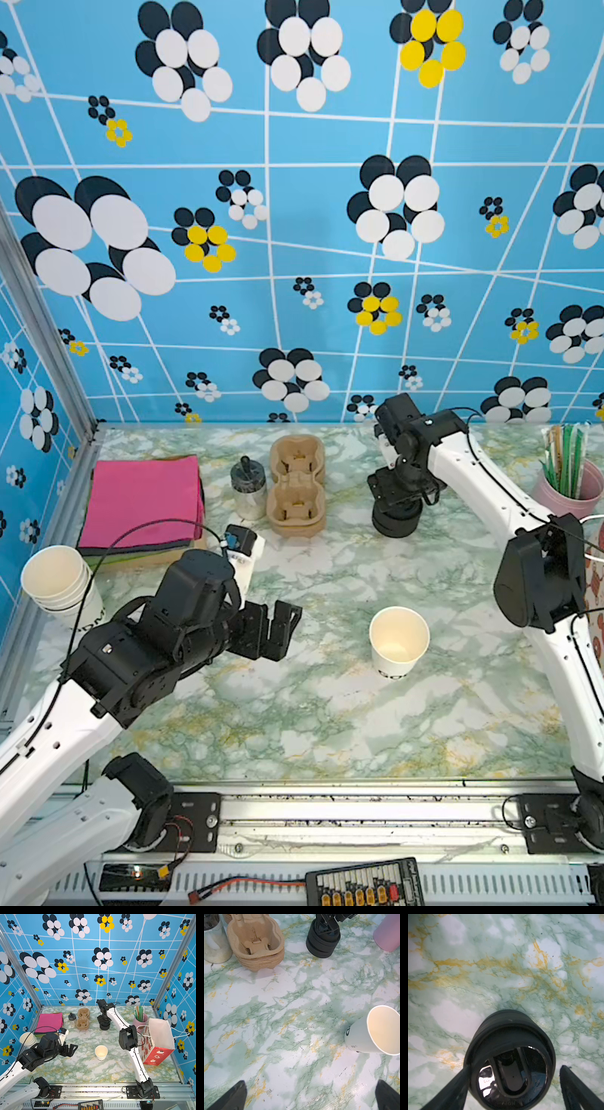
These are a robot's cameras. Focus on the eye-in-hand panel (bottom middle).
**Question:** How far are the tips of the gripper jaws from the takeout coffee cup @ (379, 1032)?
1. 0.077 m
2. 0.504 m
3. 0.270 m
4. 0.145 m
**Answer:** 3

